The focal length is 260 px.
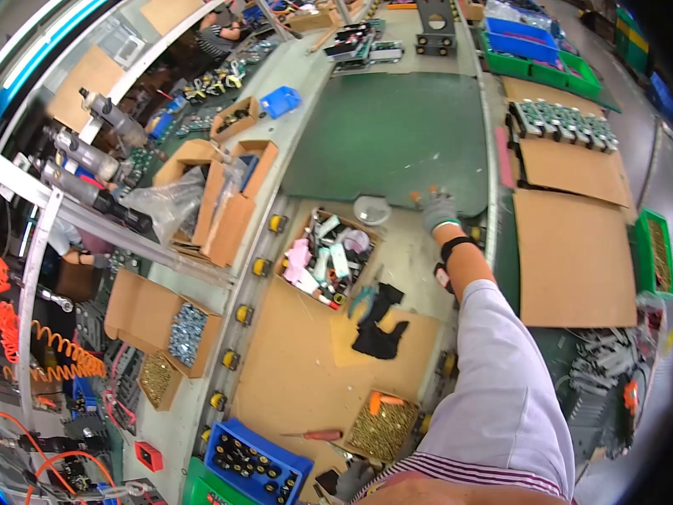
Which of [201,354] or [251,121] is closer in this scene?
[201,354]

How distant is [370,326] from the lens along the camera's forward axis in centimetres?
60.7

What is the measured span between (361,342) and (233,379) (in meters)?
0.41

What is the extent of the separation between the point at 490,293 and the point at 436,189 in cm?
34.3

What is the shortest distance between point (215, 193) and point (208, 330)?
0.38m

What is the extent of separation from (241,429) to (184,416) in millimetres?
217

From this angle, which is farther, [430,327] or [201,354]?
[201,354]

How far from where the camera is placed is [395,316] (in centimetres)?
60.1

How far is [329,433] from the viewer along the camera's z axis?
52.9 centimetres

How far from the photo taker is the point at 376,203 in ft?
2.39

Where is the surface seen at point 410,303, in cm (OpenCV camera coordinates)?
(18.3, 12.3, 60.7)

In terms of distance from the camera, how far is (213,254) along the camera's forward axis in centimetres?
60.5

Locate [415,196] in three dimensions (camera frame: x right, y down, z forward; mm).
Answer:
(190, -132, 591)

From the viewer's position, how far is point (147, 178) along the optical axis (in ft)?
4.03

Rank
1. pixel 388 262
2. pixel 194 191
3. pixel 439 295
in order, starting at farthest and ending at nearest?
pixel 388 262 > pixel 439 295 > pixel 194 191

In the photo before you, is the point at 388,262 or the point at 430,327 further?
the point at 388,262

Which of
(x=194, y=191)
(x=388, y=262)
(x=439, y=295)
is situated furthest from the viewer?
(x=388, y=262)

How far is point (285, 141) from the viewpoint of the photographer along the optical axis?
85.4cm

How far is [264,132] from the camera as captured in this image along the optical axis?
0.90 meters

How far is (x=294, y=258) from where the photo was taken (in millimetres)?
708

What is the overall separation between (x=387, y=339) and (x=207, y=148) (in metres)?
0.89

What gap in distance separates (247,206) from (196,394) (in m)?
0.60

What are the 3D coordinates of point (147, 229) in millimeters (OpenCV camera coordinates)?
(-349, -42, 385)
